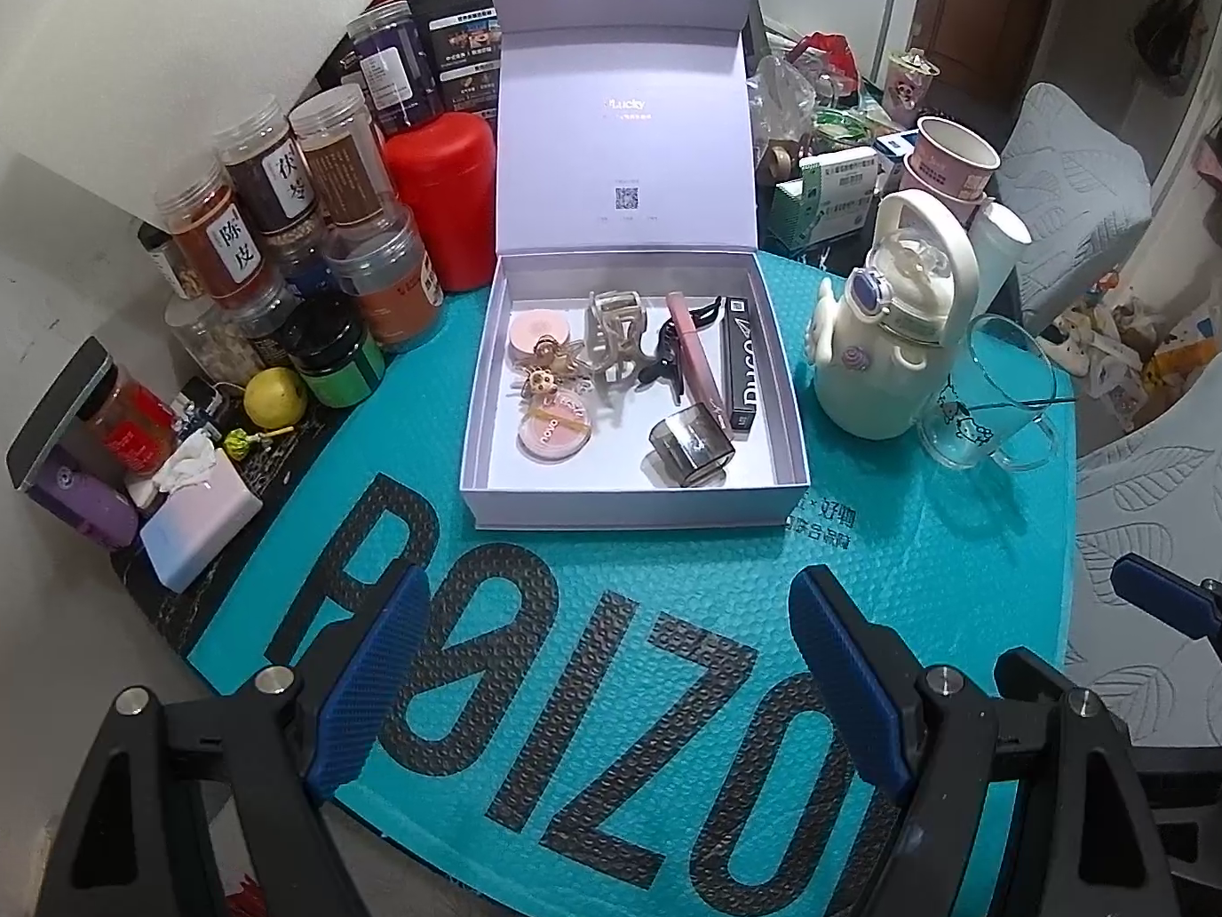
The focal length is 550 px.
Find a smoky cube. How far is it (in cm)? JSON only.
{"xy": [690, 448], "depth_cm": 36.7}
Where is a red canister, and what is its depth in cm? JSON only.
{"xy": [440, 210], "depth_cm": 42.5}
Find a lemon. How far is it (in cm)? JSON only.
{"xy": [274, 397], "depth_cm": 39.9}
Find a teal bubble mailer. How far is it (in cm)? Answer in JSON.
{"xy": [695, 618], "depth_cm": 33.8}
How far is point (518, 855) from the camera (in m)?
0.251
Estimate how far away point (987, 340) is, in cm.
34.9
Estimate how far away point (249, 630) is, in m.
0.329
